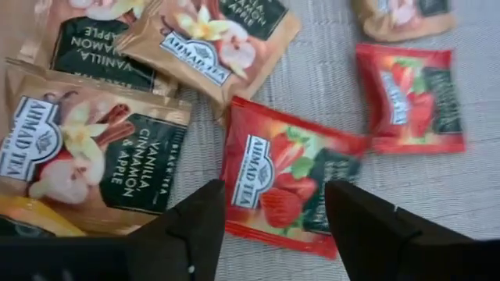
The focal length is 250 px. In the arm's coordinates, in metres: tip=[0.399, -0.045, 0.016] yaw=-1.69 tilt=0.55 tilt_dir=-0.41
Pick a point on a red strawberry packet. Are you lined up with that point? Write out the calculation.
Red strawberry packet: pixel (291, 191)
Going straight down, the gripper lands at: (268, 184)
Error right in the image: about 0.012 m
Error up in the image: about -0.004 m
Image right, in the arm's axes = (cos(yaw), sin(yaw)) = (cos(-1.69), sin(-1.69)) = (-0.119, -0.993)
Image up, in the arm's axes = (-sin(yaw), cos(yaw)) = (0.993, -0.119)
Move = error right * image right + error up * image up = 0.012 * (-0.119, -0.993) + (-0.004) * (0.993, -0.119) = (-0.005, -0.011) m
New position = tip + move = (0.399, -0.045) + (-0.005, -0.011) = (0.394, -0.056) m
Length of the move = sqrt((-0.005)^2 + (-0.011)^2) = 0.012 m
Lined up (within 0.02 m)? 0.012 < 0.02, so yes
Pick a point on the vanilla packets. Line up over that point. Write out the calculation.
Vanilla packets: pixel (101, 156)
Going straight down, the gripper lands at: (268, 184)
Error right in the image: about -0.076 m
Error up in the image: about 0.011 m
Image right, in the arm's axes = (cos(yaw), sin(yaw)) = (cos(-1.69), sin(-1.69)) = (-0.119, -0.993)
Image up, in the arm's axes = (-sin(yaw), cos(yaw)) = (0.993, -0.119)
Move = error right * image right + error up * image up = -0.076 * (-0.119, -0.993) + 0.011 * (0.993, -0.119) = (0.020, 0.074) m
New position = tip + move = (0.399, -0.045) + (0.020, 0.074) = (0.419, 0.029) m
Length of the move = sqrt(0.020^2 + 0.074^2) = 0.077 m
Lined up to begin with (within 0.02 m)? 0.077 >= 0.02, so no
